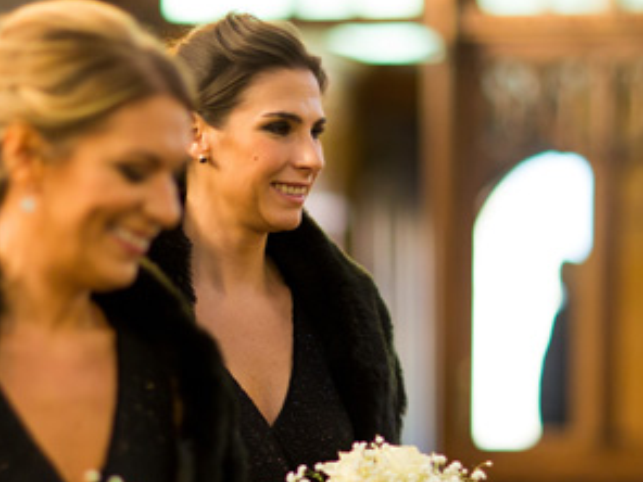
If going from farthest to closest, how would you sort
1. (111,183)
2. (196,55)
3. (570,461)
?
1. (570,461)
2. (196,55)
3. (111,183)

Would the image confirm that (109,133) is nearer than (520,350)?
Yes

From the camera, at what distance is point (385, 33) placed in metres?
9.92

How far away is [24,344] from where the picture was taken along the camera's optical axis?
194cm

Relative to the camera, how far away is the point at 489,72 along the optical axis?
8.71 meters

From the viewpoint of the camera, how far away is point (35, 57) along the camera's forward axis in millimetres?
1876

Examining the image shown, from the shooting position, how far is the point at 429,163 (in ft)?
28.6

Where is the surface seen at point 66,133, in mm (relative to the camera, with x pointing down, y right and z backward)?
(-99, -234, -1845)

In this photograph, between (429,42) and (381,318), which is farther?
(429,42)

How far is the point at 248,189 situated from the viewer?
2731 mm

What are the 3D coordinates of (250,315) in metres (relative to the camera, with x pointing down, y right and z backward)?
(0.10, -0.10, -2.81)

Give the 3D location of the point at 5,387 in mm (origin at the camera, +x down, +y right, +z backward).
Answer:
(140, -302, -1914)

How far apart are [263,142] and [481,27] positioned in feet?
19.8

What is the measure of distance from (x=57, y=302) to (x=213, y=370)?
206 mm

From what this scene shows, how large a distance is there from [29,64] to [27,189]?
117mm

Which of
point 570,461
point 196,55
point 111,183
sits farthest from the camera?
point 570,461

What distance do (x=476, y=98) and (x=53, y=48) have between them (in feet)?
22.7

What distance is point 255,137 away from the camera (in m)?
2.72

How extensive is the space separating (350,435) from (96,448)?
0.89 metres

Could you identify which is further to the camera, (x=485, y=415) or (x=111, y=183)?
(x=485, y=415)

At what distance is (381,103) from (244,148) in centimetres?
1212

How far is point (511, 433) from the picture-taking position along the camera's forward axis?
8.70 metres

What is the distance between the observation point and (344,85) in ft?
43.9
